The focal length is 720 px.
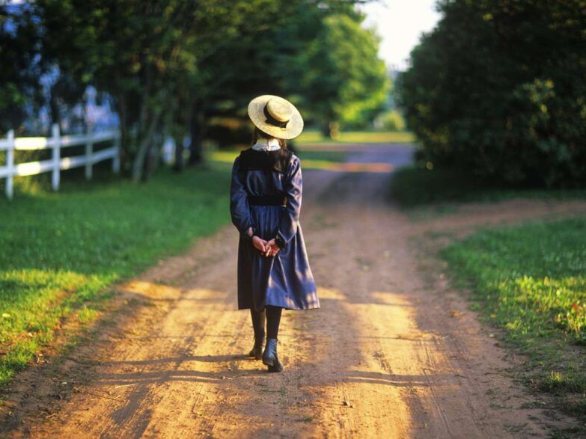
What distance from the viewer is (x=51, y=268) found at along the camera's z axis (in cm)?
859

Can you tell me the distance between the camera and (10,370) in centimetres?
543

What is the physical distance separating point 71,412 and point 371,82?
63265 millimetres

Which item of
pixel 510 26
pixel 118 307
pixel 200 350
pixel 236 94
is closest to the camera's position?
pixel 200 350

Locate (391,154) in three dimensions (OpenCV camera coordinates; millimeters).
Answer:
(6072, -4002, 44079)

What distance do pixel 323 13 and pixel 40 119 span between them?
30.2ft

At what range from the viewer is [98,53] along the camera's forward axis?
16317 millimetres

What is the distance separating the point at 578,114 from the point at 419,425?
14.4m

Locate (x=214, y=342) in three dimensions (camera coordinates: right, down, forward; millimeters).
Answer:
(-722, 1135, 6588)

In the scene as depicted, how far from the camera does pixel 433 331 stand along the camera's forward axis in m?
7.08

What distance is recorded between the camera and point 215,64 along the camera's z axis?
24306 millimetres

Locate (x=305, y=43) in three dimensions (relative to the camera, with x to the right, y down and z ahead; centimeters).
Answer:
(52, -718, 2925)

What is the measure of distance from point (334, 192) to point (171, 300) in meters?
14.3

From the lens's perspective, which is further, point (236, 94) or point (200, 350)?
point (236, 94)

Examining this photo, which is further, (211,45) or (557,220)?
(211,45)

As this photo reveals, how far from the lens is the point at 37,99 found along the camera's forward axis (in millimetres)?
20387

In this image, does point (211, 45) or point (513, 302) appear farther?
point (211, 45)

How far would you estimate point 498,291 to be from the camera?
27.1 feet

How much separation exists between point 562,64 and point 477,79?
203cm

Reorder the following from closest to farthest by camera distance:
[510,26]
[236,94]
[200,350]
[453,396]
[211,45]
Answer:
[453,396]
[200,350]
[510,26]
[211,45]
[236,94]

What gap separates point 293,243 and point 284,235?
0.22m

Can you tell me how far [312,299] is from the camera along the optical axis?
19.5 ft

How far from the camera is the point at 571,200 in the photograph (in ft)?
55.0
